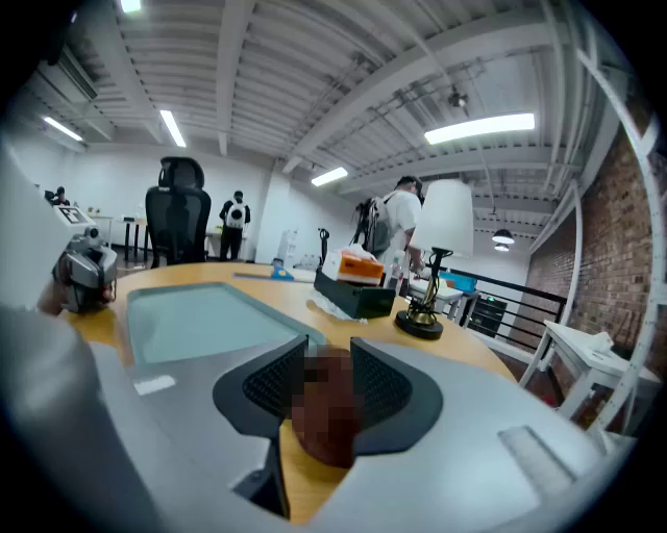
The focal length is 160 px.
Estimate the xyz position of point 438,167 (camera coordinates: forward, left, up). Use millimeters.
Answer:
(2276, -1944, 1716)

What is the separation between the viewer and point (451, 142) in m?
1.79

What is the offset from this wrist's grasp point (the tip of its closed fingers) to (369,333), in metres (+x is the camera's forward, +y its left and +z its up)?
(0.210, -0.090, -0.102)

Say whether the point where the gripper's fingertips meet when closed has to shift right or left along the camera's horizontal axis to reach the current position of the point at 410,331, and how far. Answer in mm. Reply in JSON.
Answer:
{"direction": "right", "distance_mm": 197}

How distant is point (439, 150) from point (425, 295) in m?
3.17

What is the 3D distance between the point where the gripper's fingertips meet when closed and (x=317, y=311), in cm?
28.4

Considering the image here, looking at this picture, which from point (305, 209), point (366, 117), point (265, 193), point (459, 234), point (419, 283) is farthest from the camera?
point (305, 209)

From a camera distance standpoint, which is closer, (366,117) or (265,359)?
(265,359)

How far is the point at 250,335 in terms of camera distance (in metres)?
0.23

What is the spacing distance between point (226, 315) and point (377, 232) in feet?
3.00

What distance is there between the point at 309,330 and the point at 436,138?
2.23 meters

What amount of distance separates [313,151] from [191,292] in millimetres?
3752

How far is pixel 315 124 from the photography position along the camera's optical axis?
2.19 meters

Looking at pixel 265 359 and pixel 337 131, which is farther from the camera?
pixel 337 131

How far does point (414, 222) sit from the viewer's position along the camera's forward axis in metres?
0.87

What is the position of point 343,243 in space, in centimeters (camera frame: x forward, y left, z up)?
(518.2, -41.2, 61.6)

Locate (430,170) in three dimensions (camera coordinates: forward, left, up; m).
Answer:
(2.406, -1.864, 1.707)

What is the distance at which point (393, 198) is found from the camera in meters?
0.97

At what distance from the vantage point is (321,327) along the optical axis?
30.8cm

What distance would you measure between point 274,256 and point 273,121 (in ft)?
10.24

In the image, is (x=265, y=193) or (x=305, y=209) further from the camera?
(x=305, y=209)

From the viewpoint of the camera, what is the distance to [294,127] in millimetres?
2364

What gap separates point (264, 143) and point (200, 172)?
326.4 centimetres

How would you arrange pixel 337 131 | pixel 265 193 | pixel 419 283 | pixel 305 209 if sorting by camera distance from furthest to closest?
pixel 305 209
pixel 265 193
pixel 337 131
pixel 419 283

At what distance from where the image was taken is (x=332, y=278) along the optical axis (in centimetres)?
41.6

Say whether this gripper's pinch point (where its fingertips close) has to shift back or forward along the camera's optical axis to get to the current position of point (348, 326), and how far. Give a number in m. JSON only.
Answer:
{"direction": "forward", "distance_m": 0.229}

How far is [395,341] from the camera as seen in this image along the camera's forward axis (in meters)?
0.29
